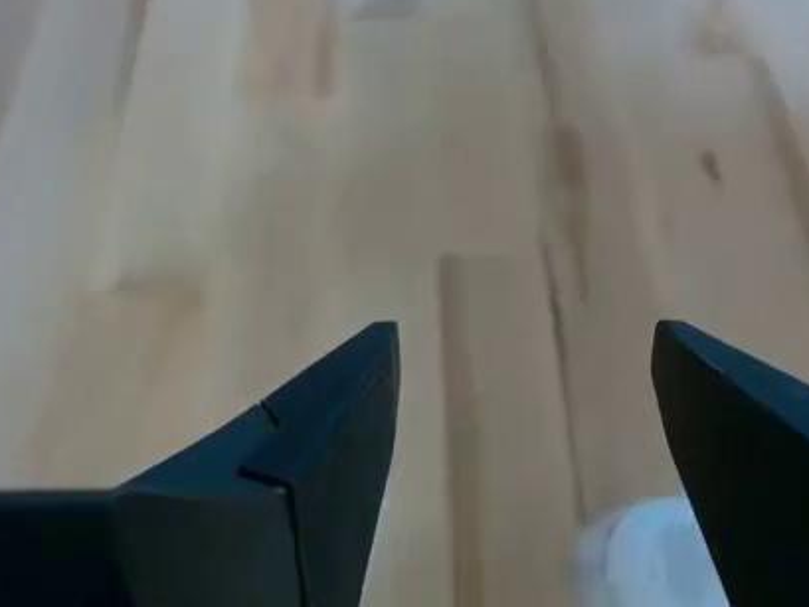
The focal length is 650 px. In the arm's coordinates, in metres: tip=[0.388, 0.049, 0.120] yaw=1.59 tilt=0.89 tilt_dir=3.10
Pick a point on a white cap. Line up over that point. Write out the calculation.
White cap: pixel (643, 558)
Going straight down, the gripper lands at: (487, 491)
Offset right in the picture ≈ 0.052 m
Offset up in the picture ≈ -0.020 m
Picture right, in the arm's axes = (cos(yaw), sin(yaw)) = (cos(1.59), sin(1.59)) = (-0.019, 1.000)
Picture up, in the arm's axes = (-sin(yaw), cos(yaw)) = (-1.000, -0.019)
Move = offset right × picture right + offset up × picture up = 0.052 × (-0.019, 1.000) + (-0.020) × (-1.000, -0.019) = (0.019, 0.052) m
Target = tip + move = (0.388, 0.049) + (0.019, 0.052) = (0.407, 0.101) m
Distance to move = √(0.019² + 0.052²) = 0.055 m
Lined up already (within 0.02 m)? 0.055 ≥ 0.02, so no
